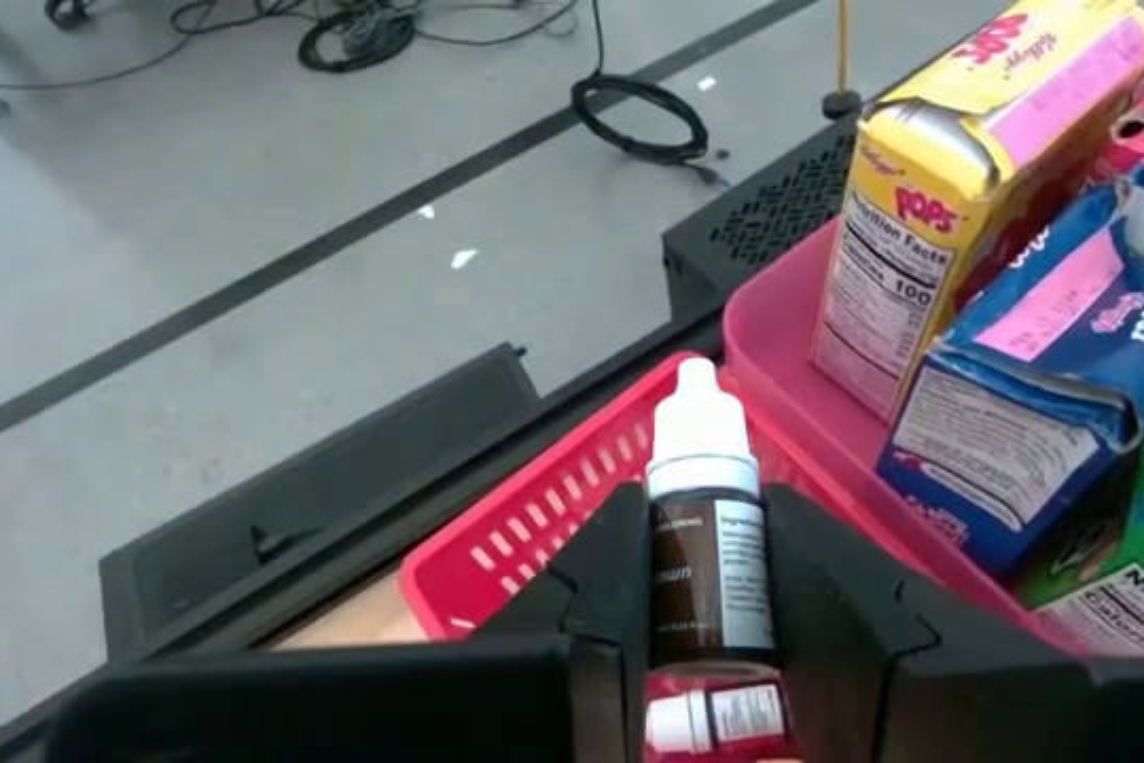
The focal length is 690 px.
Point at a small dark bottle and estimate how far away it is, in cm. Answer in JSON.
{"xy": [710, 575], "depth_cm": 8.9}
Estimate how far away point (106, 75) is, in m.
1.914
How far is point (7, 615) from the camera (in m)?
1.165
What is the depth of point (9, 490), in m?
1.290
